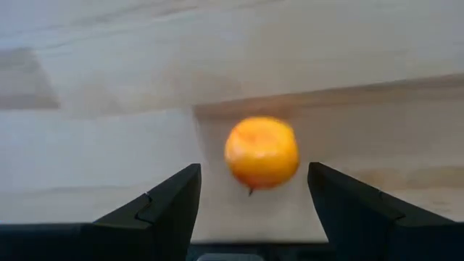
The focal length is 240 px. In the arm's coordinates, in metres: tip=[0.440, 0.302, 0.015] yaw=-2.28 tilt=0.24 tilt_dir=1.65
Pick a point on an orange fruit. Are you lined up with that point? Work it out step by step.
Orange fruit: at (262, 148)
Going straight down, the gripper lands at: (259, 170)
Offset right in the picture: about 0.001 m
Offset up in the picture: about 0.018 m
Picture right, in the arm's axes = (cos(yaw), sin(yaw)) = (cos(-2.28), sin(-2.28)) = (-0.651, -0.759)
Picture up, in the arm's axes = (-sin(yaw), cos(yaw)) = (0.759, -0.651)
Move = offset right * picture right + offset up * picture up = 0.001 * (-0.651, -0.759) + 0.018 * (0.759, -0.651) = (0.013, -0.012) m
Goal = tip + move = (0.440, 0.302) + (0.013, -0.012) = (0.453, 0.290) m
Distance to move = sqrt(0.013^2 + (-0.012)^2) = 0.018 m
Lined up (within 0.02 m)? 0.018 < 0.02, so yes
